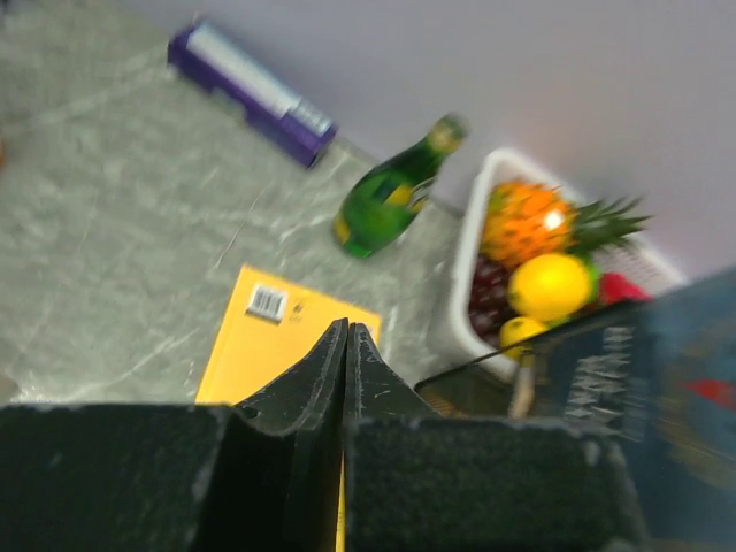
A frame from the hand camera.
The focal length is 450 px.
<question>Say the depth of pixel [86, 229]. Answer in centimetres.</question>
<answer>Around 38 cm.</answer>
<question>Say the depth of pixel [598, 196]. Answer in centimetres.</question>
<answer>Around 52 cm.</answer>
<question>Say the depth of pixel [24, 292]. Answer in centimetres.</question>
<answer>Around 34 cm.</answer>
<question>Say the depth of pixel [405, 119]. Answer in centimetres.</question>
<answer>Around 51 cm.</answer>
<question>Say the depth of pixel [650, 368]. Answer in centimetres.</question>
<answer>Around 23 cm.</answer>
